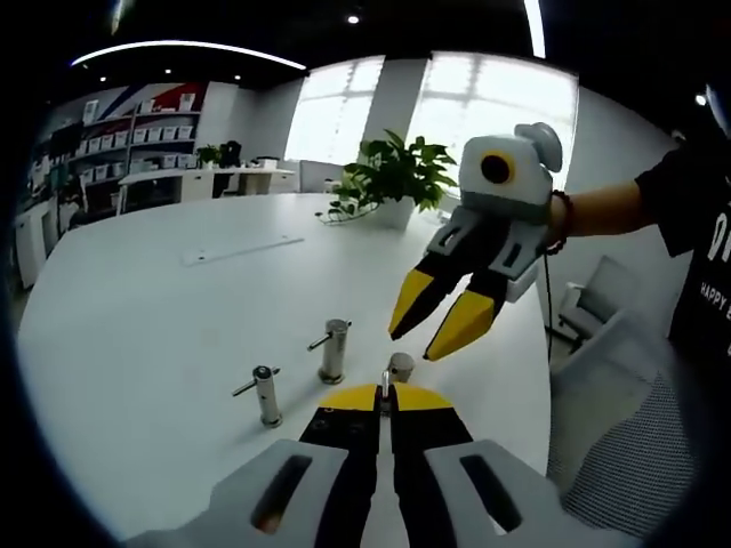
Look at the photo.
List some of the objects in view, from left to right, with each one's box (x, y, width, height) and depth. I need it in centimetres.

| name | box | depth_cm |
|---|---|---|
| white desk | [117, 167, 178, 49] | 196.4 |
| green potted plant | [196, 145, 24, 24] | 229.0 |
| short metal cylinder | [252, 365, 30, 63] | 15.0 |
| gray mesh chair | [299, 160, 44, 33] | 161.1 |
| short metal cylinder | [318, 319, 32, 66] | 21.0 |
| green potted plant | [328, 130, 128, 99] | 77.2 |

